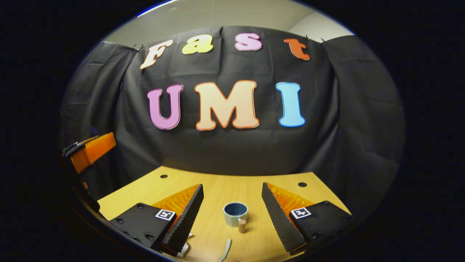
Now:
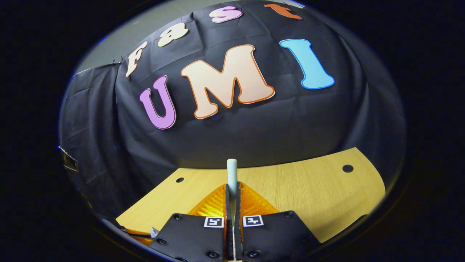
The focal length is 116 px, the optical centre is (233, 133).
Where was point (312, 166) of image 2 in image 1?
[273, 180]
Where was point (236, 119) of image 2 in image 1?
[226, 137]
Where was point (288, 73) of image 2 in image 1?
[273, 111]
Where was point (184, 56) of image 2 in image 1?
[201, 73]
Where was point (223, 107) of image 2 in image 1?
[220, 126]
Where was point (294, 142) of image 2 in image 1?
[263, 161]
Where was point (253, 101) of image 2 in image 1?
[242, 127]
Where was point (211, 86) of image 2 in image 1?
[215, 107]
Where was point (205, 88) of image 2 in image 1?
[210, 108]
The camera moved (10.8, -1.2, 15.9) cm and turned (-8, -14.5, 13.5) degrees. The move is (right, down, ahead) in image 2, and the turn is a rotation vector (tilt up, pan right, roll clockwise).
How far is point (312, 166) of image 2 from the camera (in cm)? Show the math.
Match in image 1: (273, 180)
Lens distortion: too large to triangulate
Estimated depth: about 39.7 cm
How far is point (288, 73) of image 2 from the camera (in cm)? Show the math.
Match in image 1: (273, 111)
Lens distortion: too large to triangulate
Estimated depth: about 37.7 cm
